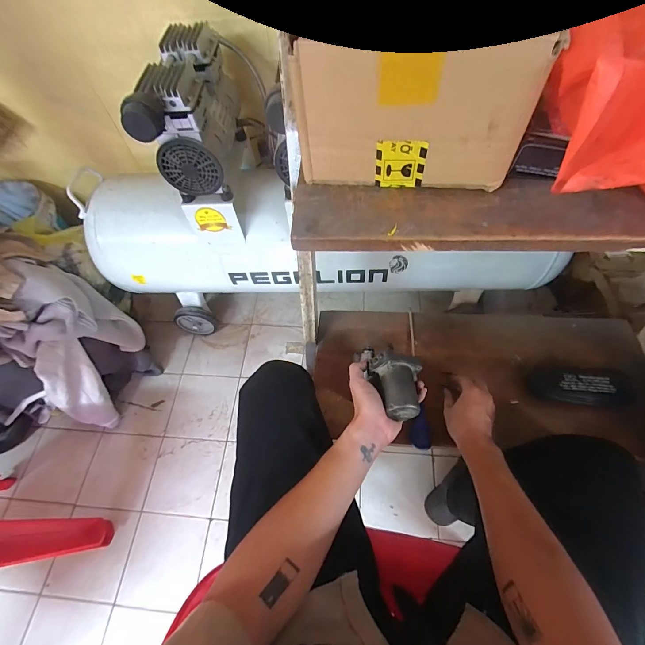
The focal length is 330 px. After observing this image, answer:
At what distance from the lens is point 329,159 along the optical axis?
332 mm

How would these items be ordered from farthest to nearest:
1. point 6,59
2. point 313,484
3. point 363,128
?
point 6,59 → point 313,484 → point 363,128

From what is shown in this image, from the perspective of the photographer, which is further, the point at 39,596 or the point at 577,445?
the point at 39,596

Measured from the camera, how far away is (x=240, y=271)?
86.9 cm

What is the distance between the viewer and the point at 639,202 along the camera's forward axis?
12.06 inches

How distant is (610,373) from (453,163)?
0.51 m

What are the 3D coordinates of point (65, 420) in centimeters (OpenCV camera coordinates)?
(-77.5, 29.7, 100.2)

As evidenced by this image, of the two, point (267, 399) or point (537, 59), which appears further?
point (267, 399)

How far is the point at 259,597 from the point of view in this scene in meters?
0.33

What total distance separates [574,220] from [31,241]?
119.8 cm

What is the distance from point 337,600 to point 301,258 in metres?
0.46

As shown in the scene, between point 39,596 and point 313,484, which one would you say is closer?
point 313,484

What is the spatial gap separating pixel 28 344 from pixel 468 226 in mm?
1009

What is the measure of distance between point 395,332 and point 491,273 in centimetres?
36.3

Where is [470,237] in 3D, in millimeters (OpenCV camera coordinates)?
(139, -80, 312)

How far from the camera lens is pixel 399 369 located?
48.3 cm

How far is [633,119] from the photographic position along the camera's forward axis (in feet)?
0.83

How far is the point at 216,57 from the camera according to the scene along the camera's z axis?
657 millimetres

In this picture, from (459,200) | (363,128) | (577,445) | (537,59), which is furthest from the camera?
(577,445)

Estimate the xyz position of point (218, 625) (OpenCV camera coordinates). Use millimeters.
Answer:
(-93, 269, 296)

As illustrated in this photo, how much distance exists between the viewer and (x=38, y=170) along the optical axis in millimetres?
1081

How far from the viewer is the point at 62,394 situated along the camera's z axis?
2.881ft

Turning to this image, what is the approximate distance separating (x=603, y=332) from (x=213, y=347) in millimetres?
1029
